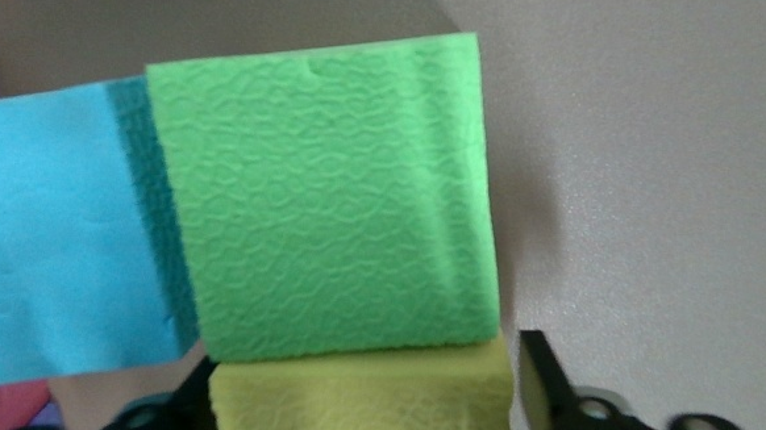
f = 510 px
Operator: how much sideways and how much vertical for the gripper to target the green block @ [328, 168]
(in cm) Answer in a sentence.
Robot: Move the gripper 0.6 centimeters to the left and 6.6 centimeters up.
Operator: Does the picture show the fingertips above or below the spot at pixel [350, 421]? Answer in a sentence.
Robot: The fingertips appear above the spot at pixel [350, 421] in the picture.
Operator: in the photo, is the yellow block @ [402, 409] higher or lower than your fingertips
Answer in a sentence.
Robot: The yellow block @ [402, 409] is lower in the photo.
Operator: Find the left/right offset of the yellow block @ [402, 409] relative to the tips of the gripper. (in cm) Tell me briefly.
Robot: Roughly 0.7 centimeters to the right.
